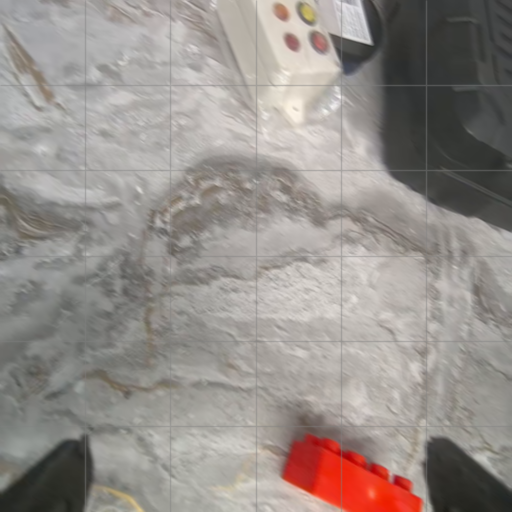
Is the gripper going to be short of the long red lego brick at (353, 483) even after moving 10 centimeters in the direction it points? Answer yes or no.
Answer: No
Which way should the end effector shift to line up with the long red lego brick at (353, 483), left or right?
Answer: Right
